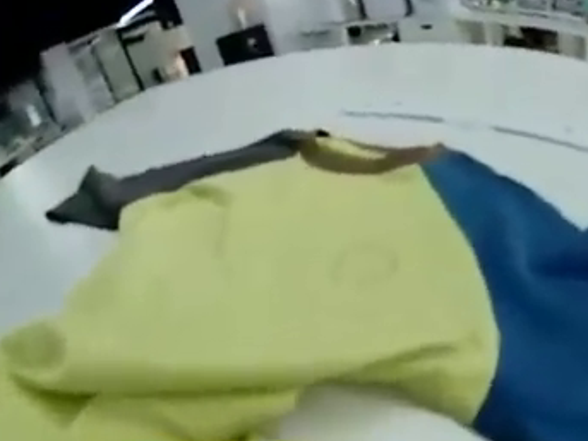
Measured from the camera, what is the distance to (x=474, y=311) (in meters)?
0.132

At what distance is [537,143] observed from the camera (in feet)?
0.869

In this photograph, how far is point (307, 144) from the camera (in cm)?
32.4

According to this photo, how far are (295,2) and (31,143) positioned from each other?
4.176 m

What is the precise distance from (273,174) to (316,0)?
8.766ft

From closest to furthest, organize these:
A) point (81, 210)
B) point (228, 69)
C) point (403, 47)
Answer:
1. point (81, 210)
2. point (403, 47)
3. point (228, 69)

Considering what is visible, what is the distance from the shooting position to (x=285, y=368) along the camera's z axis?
0.388 feet

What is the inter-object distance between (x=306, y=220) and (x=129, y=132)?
2.173 feet

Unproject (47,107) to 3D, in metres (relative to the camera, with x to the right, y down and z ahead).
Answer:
(-3.836, -2.003, 4.606)

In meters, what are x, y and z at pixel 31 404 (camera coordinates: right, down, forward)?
(-0.110, 0.075, 0.108)

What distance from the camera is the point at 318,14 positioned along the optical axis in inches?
96.12

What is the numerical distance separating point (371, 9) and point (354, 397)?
2.467 meters

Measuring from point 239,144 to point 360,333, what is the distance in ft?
1.042

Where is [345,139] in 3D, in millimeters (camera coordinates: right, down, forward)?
(49, -76, 329)

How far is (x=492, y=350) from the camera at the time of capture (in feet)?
0.382

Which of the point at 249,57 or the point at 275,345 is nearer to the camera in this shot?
the point at 275,345

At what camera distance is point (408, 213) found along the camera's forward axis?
0.656 feet

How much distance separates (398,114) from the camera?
0.376m

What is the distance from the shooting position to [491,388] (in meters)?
0.107

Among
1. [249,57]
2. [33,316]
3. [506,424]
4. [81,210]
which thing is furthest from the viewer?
[249,57]

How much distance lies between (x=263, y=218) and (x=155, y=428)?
0.138m

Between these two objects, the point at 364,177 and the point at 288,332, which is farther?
the point at 364,177

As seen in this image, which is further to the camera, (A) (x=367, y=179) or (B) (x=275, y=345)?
(A) (x=367, y=179)
